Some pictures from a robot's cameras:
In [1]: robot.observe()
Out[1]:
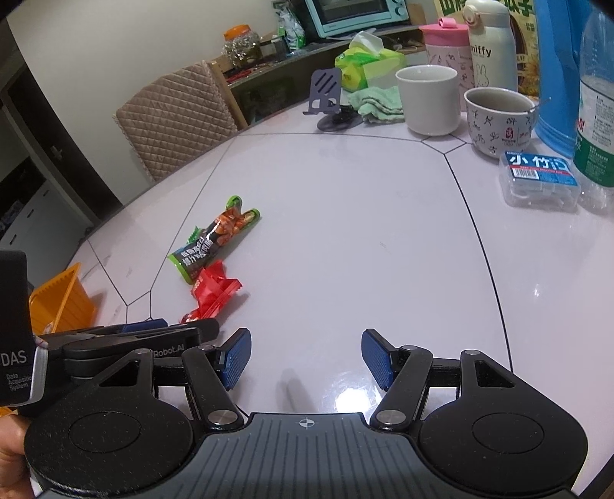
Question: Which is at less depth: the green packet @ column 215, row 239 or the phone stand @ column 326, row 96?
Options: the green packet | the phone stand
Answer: the green packet

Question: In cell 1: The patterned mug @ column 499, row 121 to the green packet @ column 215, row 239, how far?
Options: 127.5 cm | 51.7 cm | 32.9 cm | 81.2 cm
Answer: 32.9 cm

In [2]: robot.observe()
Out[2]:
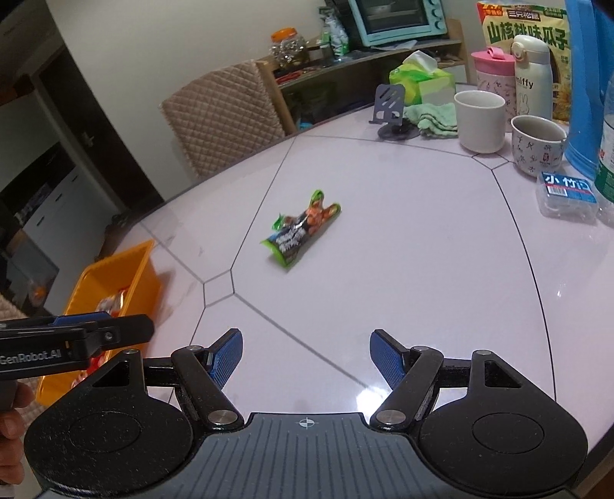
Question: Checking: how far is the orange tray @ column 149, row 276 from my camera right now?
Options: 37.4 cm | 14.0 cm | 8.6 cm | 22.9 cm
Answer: 37.4 cm

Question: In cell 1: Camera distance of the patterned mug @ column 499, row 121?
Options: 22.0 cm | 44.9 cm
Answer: 22.0 cm

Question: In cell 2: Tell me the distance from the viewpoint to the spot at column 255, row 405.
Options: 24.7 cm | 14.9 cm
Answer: 24.7 cm

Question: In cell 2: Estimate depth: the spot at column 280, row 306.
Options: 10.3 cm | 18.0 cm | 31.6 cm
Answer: 31.6 cm

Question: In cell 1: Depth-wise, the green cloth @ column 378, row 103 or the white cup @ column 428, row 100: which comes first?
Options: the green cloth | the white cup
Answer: the white cup

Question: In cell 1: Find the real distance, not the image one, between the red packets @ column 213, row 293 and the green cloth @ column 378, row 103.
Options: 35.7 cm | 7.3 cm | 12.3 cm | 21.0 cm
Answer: 35.7 cm

